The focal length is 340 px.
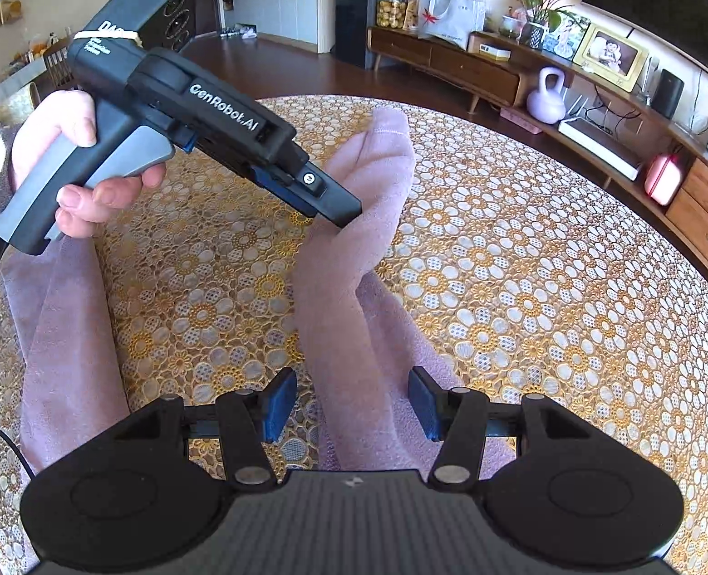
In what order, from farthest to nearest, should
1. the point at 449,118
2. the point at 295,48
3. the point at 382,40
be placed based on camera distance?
the point at 295,48 → the point at 382,40 → the point at 449,118

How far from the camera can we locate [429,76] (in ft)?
6.051

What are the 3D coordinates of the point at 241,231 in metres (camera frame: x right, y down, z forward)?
(-0.082, -0.041, 0.236)

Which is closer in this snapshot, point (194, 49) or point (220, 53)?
point (220, 53)

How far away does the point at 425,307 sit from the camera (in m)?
0.198

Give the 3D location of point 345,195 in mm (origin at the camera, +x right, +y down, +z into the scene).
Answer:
(-5, -51, 183)

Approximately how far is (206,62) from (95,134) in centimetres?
317.7

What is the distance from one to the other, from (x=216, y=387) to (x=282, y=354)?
1.60 inches

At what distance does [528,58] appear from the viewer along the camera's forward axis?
1116 mm

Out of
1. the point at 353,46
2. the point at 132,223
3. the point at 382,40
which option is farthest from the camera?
the point at 353,46

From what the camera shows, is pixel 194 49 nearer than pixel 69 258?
No

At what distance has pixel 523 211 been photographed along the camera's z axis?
0.262 meters

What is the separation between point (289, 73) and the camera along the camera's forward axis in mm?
1896

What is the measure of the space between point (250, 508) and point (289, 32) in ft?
11.179

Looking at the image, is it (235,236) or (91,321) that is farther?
(235,236)

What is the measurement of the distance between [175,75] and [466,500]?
16.5cm

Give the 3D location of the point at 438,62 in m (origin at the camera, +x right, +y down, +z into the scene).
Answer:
(0.438, -1.172, 1.441)

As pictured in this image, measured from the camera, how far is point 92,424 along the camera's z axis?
119 millimetres

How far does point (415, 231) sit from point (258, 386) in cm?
15.0

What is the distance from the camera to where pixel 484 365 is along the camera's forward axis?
0.569 ft

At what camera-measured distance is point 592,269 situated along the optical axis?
0.223 m

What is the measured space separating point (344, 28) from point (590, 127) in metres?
1.717

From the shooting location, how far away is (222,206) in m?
0.256
